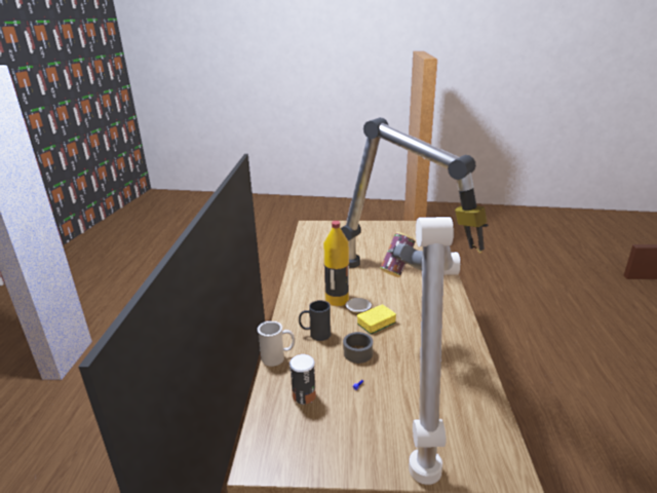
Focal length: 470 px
What is the depth value of the bowl seen at (358, 305)? Answer in a sentence.
The picture puts the bowl seen at (358, 305) at a depth of 169 cm.
What is the depth value of the mug seen at (318, 319)? Answer in a sentence.
The picture puts the mug seen at (318, 319) at a depth of 148 cm.
What is the depth value of the can seen at (303, 379)? Answer in a sentence.
The picture puts the can seen at (303, 379) at a depth of 123 cm.
What is the depth value of the point at (20, 154)? Answer in a sentence.
The picture puts the point at (20, 154) at a depth of 209 cm.
What is the depth value of the point at (342, 295)? Answer in a sentence.
The picture puts the point at (342, 295) at a depth of 168 cm.
